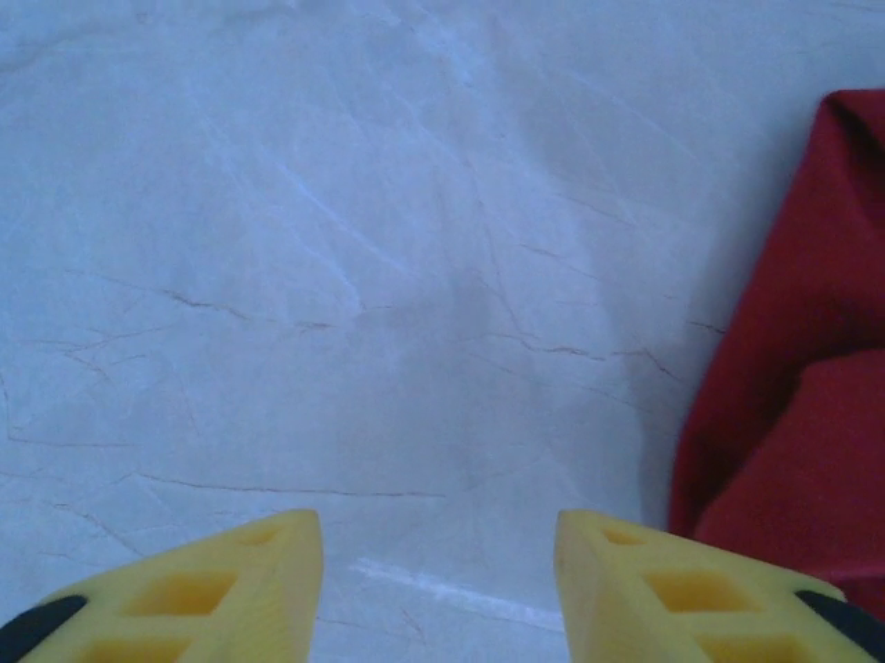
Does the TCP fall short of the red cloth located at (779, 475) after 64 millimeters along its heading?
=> no
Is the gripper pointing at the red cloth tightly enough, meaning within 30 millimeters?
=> no
